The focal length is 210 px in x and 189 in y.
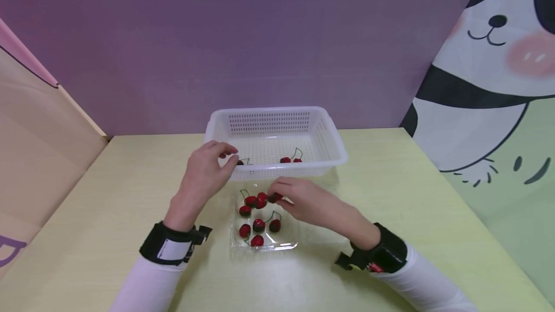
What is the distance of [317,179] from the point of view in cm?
55.4

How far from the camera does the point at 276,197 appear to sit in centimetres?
39.3

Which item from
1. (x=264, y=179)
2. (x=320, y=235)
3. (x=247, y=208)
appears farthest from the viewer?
(x=264, y=179)

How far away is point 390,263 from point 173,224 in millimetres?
338

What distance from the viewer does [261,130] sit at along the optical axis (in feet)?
2.208

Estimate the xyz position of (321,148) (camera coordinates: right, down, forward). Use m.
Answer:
(0.134, -0.029, 0.617)

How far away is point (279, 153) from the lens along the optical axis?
0.634m

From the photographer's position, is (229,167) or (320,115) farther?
(320,115)

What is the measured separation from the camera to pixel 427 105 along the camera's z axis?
627 mm

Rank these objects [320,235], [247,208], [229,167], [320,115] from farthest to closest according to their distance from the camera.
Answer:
[320,115] > [247,208] > [320,235] > [229,167]

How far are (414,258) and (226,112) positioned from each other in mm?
571

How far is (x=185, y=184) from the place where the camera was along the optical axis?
0.341 metres

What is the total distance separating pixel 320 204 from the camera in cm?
32.6

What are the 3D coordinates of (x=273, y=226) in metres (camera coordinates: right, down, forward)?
(-0.006, 0.166, 0.448)

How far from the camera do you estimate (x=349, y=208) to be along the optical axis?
0.338 metres

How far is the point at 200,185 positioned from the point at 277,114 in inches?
15.21

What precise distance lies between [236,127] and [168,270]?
17.97 inches

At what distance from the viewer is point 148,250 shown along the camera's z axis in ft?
0.994

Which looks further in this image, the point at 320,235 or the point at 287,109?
the point at 287,109

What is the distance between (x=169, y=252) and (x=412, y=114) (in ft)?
2.581

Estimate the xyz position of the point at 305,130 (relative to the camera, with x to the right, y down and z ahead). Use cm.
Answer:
(9.6, -9.8, 68.4)

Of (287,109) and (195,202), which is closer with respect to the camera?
(195,202)

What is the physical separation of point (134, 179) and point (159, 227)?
30.6 centimetres
